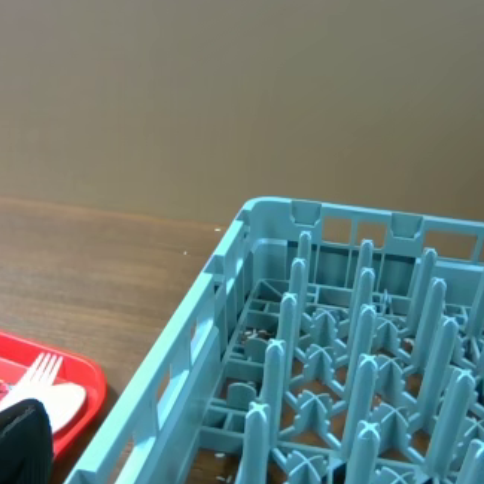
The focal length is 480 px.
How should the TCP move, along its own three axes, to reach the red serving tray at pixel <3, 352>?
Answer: 8.6 inches to the left, 6.3 inches down, 9.3 inches forward
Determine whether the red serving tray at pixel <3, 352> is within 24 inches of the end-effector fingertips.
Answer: Yes
